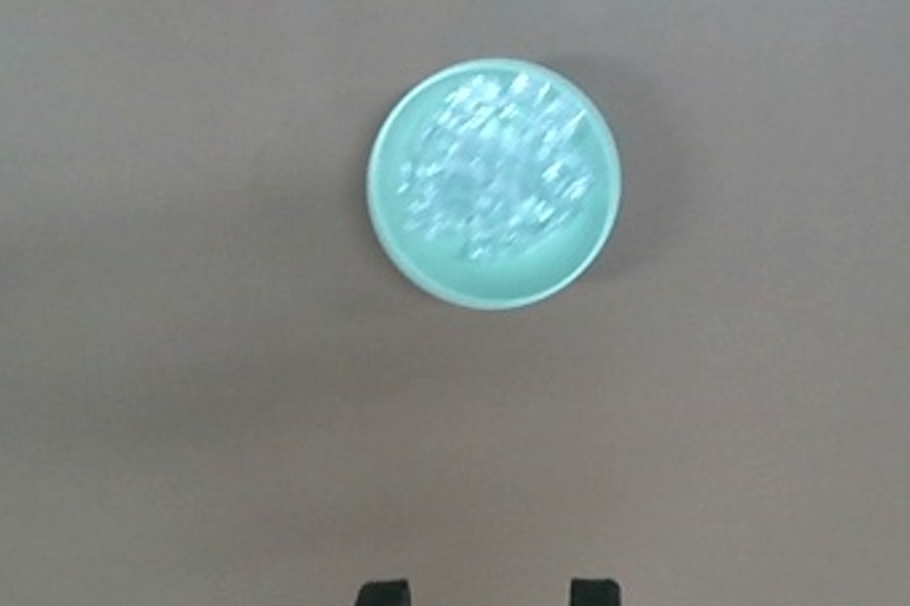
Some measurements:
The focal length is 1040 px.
| width (the pale green bowl) | 14 centimeters |
| the pale green bowl depth from viewpoint | 58 centimeters |
